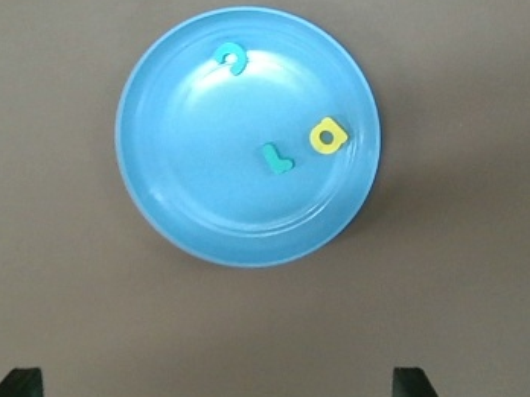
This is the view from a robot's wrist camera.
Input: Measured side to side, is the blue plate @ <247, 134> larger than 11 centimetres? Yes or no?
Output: Yes
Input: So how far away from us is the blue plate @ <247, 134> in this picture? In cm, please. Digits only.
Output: 45.7
